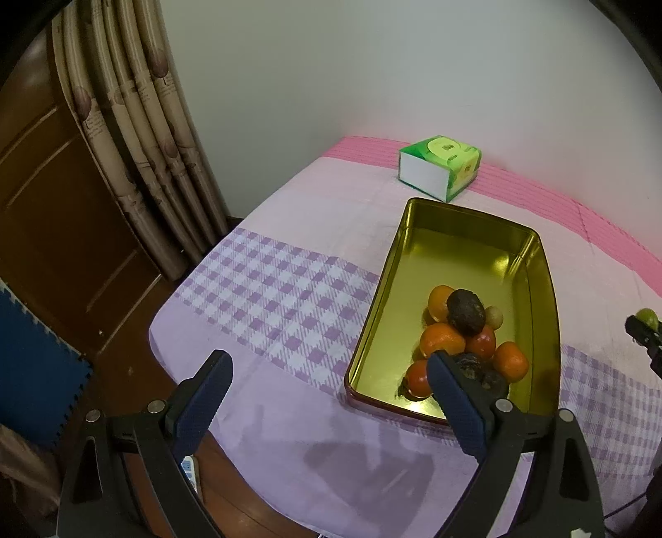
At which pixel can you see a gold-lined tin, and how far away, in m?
(463,248), 0.283 m

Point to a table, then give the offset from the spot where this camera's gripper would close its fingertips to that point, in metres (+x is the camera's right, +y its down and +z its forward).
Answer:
(289, 231), offset (-0.052, -0.102, 0.207)

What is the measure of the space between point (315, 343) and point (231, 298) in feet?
0.386

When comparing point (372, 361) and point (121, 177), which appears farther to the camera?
point (121, 177)

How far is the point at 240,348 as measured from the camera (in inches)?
9.36

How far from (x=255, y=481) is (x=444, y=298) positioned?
0.231 m

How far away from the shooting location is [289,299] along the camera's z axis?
0.880 feet

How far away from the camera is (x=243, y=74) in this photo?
52.3cm

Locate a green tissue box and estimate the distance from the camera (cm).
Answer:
(440, 165), 31.5 cm

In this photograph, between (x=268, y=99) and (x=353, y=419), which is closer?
(x=353, y=419)

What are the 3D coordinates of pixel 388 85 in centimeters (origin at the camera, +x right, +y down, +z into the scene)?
(12.8, -41.9, 41.3)

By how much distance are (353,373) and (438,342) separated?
0.072 metres

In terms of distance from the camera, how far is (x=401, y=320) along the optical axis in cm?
23.5

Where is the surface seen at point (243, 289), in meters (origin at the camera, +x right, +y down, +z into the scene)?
(-0.099, 0.010, 0.286)

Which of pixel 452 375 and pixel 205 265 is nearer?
pixel 452 375

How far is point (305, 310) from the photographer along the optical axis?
25.5cm

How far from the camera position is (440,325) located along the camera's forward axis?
19.1 cm

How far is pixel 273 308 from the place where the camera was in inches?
10.38

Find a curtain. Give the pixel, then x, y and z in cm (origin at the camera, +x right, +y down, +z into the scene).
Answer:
[137,136], at (-67.1, -50.9, 59.1)

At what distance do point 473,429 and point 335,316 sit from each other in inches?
7.48

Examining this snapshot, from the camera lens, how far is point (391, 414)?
0.604 feet

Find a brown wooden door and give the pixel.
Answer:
(49, 199)
